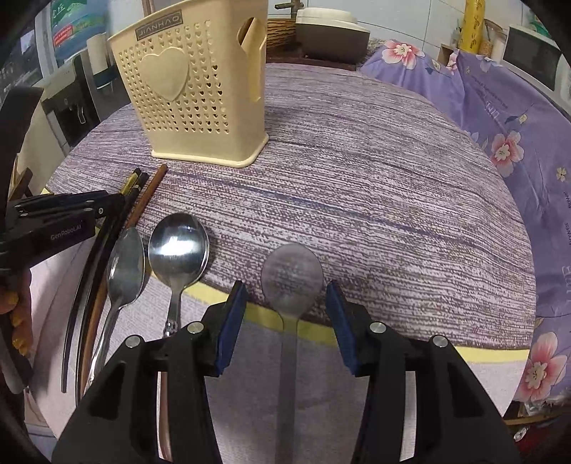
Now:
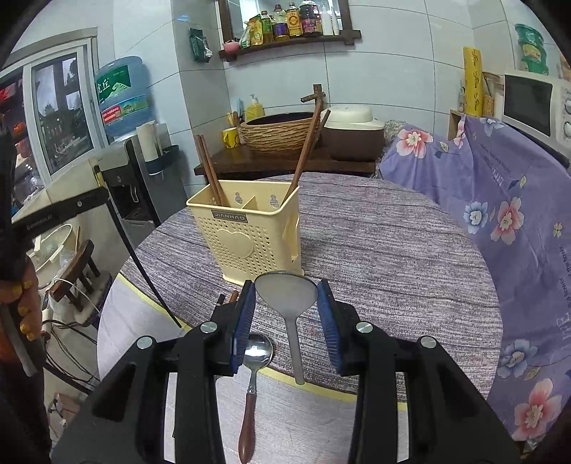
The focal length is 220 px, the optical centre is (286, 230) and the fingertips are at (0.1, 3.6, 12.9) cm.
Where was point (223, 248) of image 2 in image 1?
[148, 94]
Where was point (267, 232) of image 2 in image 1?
[211, 28]
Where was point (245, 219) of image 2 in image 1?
[179, 19]
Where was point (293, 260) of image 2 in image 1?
[252, 102]
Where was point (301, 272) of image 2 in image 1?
[265, 136]
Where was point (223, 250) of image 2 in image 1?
[148, 98]
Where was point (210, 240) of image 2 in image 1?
[132, 87]
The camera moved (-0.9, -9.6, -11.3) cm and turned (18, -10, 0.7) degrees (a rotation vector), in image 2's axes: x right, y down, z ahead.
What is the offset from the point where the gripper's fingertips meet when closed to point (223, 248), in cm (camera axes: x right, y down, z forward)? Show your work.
In image 1: (148, 94)
Lens distortion: too large to triangulate
Estimated depth ≈ 30.7 cm
Right of the camera ≈ -9.0 cm
Down from the camera ≈ 2.6 cm
From the fingertips = (right, down, depth) - fingertips = (-9.0, 2.6, 30.7) - (0.1, 3.6, 12.9) = (-9.1, -1.0, 17.8) cm
Between the fingers? no
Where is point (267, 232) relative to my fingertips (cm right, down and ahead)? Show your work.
In image 1: (211, 28)
Lens distortion: too large to triangulate
Estimated depth ≈ 24.4 cm
Right of the camera = (x - centre x) · depth / focal length = (267 - 286) · 24.4 / 220 = -2.1 cm
Down from the camera = (y - centre y) · depth / focal length = (232 - 230) · 24.4 / 220 = 0.2 cm
From the fingertips = (right, down, depth) - fingertips = (-2.1, 0.2, 24.4) - (0.1, 3.6, 12.9) = (-2.2, -3.4, 11.5) cm
Between the fingers? no
